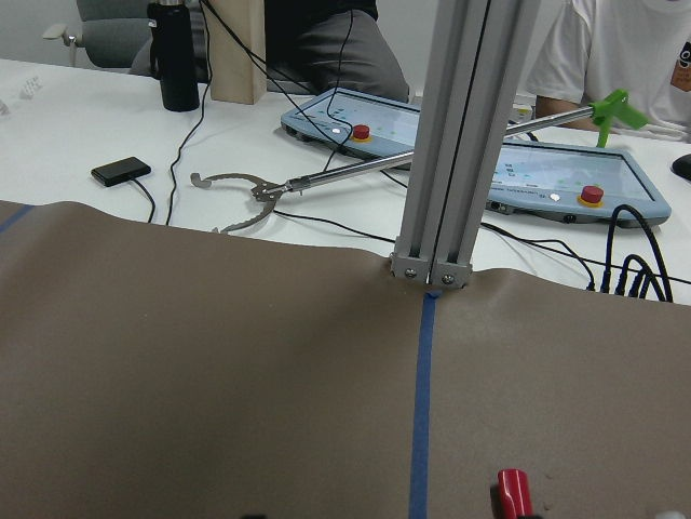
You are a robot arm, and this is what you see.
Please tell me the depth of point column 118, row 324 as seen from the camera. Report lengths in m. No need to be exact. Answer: Maybe 0.38 meters.
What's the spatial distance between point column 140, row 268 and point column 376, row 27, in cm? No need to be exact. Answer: Roughly 104 centimeters.
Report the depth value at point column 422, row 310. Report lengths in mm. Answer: The depth is 413 millimeters.
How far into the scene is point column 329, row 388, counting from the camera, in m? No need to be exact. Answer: I'd say 0.35 meters.
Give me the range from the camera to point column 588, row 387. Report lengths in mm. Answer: 362 millimeters or so.
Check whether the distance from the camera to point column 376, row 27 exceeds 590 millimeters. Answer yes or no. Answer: Yes
